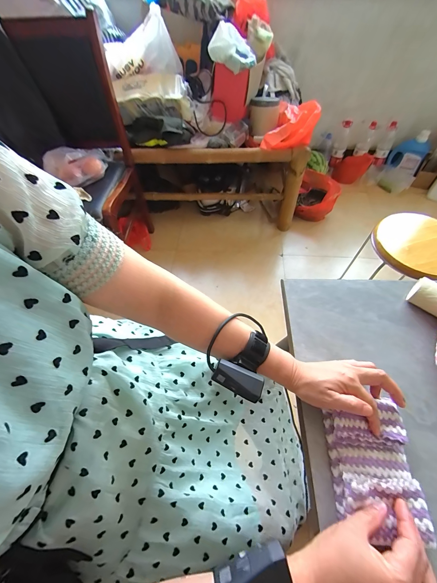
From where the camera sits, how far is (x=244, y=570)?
0.23 meters

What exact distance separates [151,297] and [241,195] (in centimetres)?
109.8

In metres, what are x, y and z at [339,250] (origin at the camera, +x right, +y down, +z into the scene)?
(0.666, -0.224, 1.367)

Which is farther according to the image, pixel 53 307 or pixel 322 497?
pixel 322 497

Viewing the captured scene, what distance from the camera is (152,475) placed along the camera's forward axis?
373 mm

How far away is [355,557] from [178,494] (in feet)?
0.80

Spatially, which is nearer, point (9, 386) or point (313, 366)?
point (9, 386)

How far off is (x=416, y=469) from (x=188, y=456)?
340 millimetres

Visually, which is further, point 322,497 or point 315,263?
point 315,263

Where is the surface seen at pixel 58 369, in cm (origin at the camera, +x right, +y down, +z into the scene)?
(-15.0, 7.3, 23.3)

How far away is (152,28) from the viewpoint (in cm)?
94.4

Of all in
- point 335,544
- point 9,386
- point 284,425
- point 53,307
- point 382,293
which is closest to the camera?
point 9,386

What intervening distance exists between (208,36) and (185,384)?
136.5 cm

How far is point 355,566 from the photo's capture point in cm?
24.5

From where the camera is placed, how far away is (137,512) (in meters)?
0.35

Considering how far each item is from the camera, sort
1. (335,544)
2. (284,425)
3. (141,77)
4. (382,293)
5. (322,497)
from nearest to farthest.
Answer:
1. (335,544)
2. (322,497)
3. (382,293)
4. (284,425)
5. (141,77)

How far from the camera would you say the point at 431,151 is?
158.0cm

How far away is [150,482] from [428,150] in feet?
7.29

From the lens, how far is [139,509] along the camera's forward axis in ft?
1.15

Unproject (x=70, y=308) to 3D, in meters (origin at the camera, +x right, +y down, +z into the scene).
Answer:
(-0.145, 0.016, 0.243)

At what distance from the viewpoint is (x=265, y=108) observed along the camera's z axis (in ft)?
3.56

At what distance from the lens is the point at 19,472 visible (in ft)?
0.62

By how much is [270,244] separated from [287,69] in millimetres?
787
